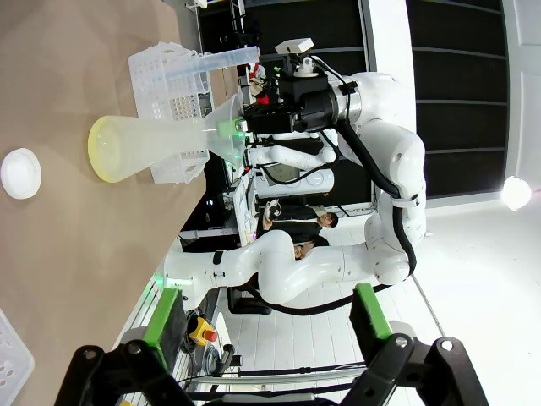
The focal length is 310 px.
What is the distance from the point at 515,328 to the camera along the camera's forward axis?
6.741 ft

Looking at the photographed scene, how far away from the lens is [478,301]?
2.525 m

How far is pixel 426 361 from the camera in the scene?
3.52 inches

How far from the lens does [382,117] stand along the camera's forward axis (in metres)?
0.503

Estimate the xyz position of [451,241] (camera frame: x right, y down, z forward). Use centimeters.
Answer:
(242.4, 43.8, 356.9)

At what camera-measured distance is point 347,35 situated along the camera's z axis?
12.222 feet

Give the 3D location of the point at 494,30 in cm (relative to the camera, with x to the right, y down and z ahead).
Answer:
(355.2, -280.8, 329.4)

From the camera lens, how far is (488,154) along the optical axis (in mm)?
4195

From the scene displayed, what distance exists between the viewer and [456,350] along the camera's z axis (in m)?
0.082

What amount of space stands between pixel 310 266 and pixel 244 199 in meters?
1.434

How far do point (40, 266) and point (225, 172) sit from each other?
164.8 cm

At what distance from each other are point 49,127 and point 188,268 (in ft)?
2.055

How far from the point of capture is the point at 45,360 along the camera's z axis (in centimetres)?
23.8

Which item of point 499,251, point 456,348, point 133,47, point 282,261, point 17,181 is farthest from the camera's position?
point 499,251

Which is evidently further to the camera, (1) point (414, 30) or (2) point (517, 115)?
(2) point (517, 115)

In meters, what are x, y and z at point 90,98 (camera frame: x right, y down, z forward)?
(-0.267, -0.163, 0.381)

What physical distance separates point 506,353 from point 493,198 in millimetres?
3443

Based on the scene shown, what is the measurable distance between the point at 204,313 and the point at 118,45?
934 mm

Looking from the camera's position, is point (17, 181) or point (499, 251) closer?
point (17, 181)

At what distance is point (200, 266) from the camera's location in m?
0.858

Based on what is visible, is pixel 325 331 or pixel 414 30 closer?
pixel 325 331

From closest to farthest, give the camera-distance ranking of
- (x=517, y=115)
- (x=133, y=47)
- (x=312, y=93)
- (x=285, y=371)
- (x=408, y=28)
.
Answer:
(x=312, y=93), (x=133, y=47), (x=285, y=371), (x=408, y=28), (x=517, y=115)

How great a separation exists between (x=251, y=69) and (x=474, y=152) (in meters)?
3.741
